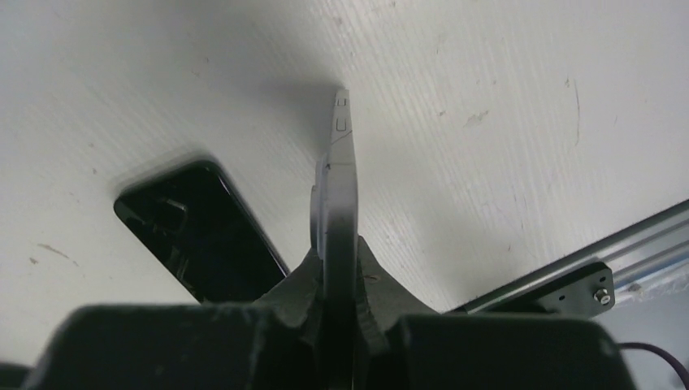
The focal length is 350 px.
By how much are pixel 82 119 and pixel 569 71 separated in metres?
0.29

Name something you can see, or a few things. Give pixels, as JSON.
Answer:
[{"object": "edge-down phone", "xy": [341, 162]}]

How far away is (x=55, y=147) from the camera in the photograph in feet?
0.64

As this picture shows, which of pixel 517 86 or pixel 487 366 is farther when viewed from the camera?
pixel 517 86

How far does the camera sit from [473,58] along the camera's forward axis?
0.674 feet

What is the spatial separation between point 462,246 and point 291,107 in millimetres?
175

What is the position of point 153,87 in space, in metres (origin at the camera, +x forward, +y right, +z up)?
(0.187, -0.103, 0.060)

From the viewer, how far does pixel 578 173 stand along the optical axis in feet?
0.86

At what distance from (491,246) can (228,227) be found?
0.21 m

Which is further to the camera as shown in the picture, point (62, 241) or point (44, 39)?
point (62, 241)

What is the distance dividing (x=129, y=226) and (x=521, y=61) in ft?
0.86

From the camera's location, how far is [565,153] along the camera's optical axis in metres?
0.25

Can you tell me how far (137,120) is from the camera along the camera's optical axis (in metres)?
0.20

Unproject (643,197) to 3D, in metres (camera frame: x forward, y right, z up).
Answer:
(0.285, 0.245, 0.000)

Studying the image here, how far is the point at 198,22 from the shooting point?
0.17 meters

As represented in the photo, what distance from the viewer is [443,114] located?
22.1 centimetres

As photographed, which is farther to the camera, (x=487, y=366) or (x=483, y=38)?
(x=483, y=38)

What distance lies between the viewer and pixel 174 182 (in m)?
0.21
